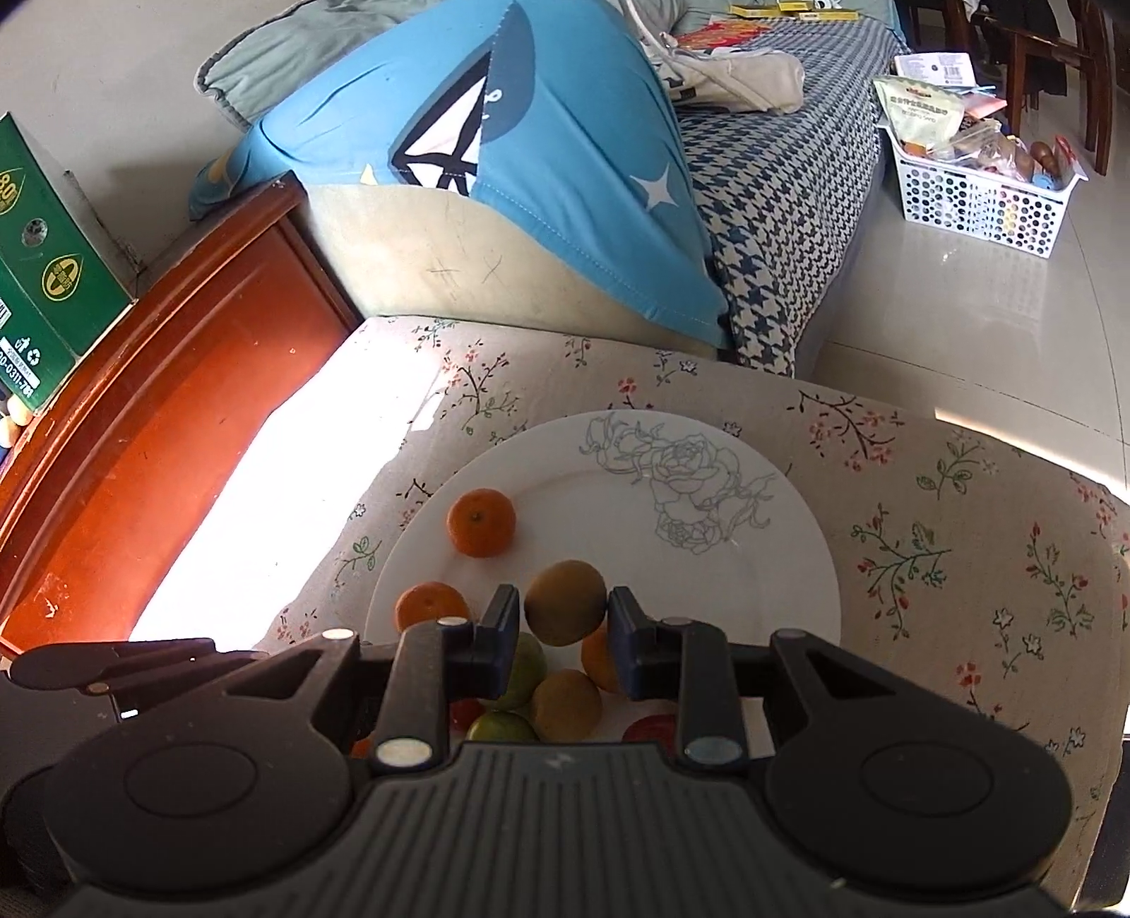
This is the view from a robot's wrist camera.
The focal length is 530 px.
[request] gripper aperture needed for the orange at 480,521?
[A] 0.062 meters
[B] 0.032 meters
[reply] [B] 0.032 meters
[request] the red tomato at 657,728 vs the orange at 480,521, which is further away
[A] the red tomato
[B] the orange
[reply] [B] the orange
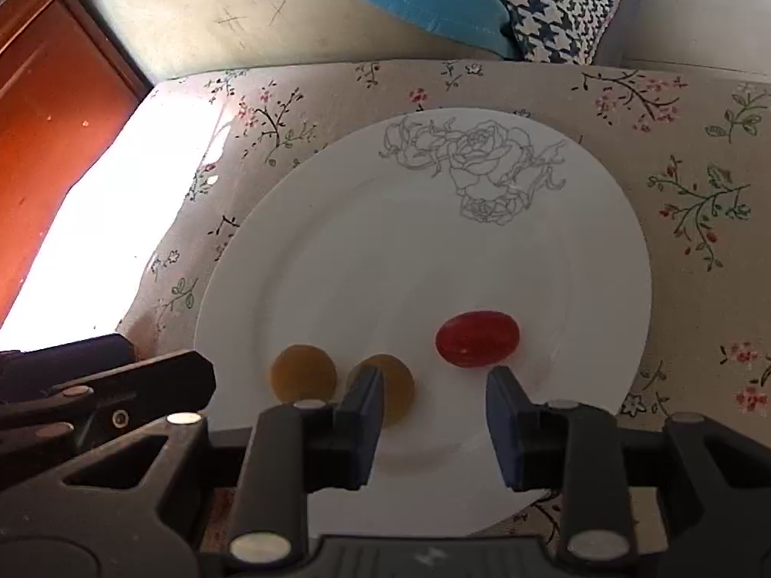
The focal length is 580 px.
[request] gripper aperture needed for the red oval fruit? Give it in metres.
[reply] 0.021 meters
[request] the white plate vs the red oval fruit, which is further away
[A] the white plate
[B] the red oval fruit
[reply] [A] the white plate
